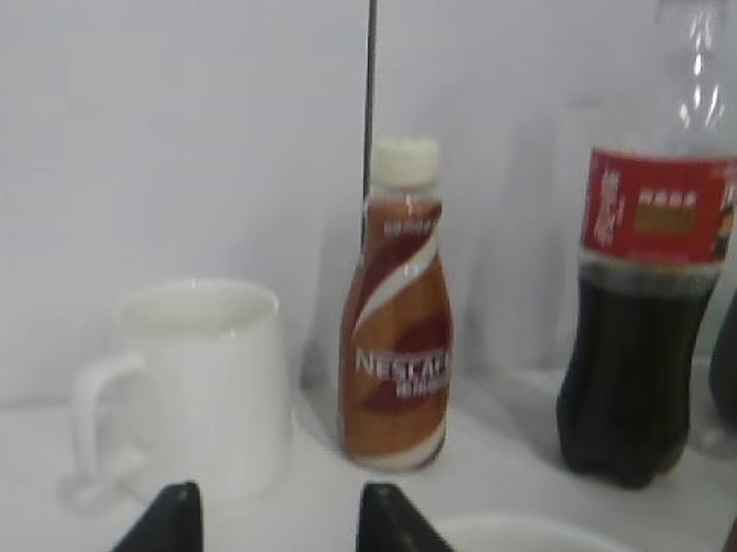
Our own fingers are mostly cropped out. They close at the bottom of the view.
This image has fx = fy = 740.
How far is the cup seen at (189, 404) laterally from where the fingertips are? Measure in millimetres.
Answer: 36 mm to the left.
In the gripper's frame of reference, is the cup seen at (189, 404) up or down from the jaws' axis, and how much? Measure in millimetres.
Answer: 75 mm down.
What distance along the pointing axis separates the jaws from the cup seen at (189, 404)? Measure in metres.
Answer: 0.199 m.
